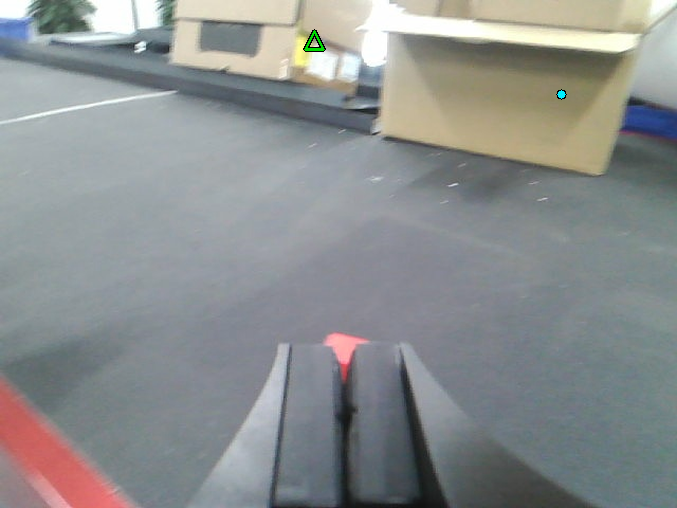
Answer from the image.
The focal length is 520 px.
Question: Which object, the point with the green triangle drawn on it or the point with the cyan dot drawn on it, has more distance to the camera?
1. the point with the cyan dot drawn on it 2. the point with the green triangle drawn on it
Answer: 2.

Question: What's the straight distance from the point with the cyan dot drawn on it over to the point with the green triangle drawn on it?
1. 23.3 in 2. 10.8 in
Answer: 1.

